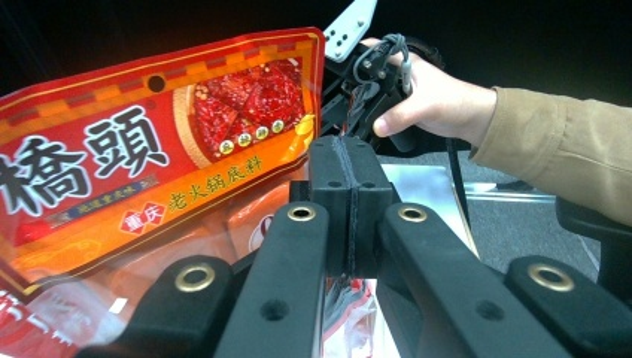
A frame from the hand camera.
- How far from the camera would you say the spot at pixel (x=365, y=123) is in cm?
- 29.5 cm from the camera.
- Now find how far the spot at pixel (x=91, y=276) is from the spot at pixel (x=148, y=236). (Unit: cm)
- Around 3.1 cm, point to point.
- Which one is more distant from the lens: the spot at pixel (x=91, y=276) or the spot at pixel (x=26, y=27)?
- Looks like the spot at pixel (x=26, y=27).
